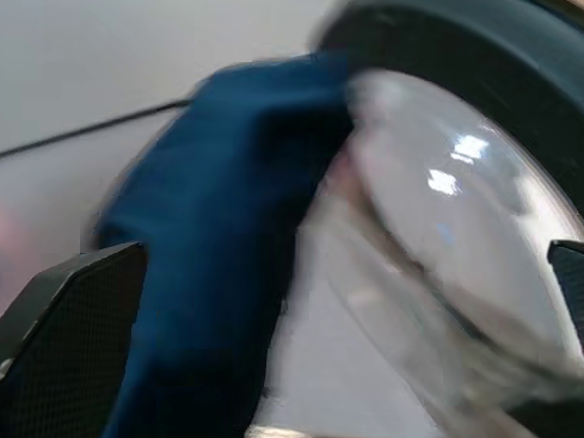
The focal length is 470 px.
How far off is pixel (209,413) from whoever took this picture, in meters? Format: JSON
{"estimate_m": 0.189}

In this picture, how far from the camera is pixel (184,49), in meters? Format: JSON
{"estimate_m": 2.034}

Is pixel (448,184) further back in the scene than pixel (98,291)? Format: JSON
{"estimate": true}

